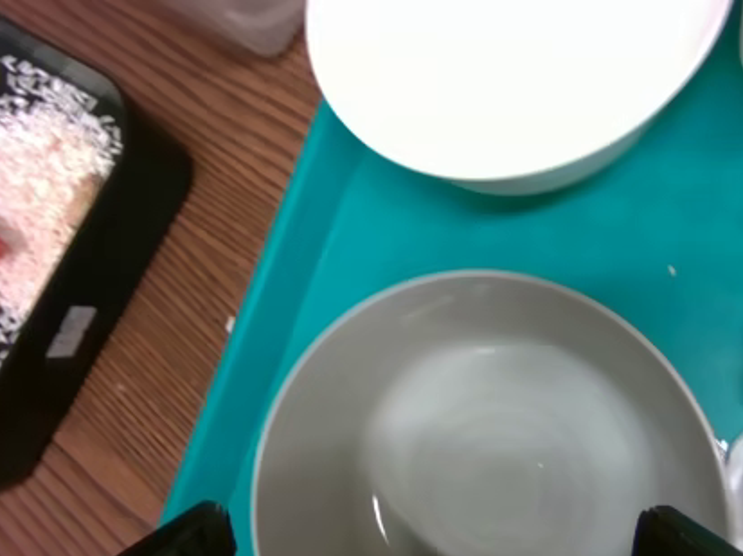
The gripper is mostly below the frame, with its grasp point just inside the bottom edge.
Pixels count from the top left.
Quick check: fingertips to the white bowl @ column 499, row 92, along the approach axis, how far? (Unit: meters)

about 0.103 meters

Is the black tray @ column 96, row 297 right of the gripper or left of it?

left

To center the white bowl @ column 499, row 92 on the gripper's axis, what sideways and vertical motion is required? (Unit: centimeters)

1.8 centimeters to the right, then 6.2 centimeters up

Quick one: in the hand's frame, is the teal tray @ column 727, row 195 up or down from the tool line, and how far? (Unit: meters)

0.032 meters up

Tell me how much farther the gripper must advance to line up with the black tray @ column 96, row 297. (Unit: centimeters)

about 13.4 centimeters

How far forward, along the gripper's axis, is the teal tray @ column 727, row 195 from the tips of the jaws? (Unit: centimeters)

about 10.9 centimeters

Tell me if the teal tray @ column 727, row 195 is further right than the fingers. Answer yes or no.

yes

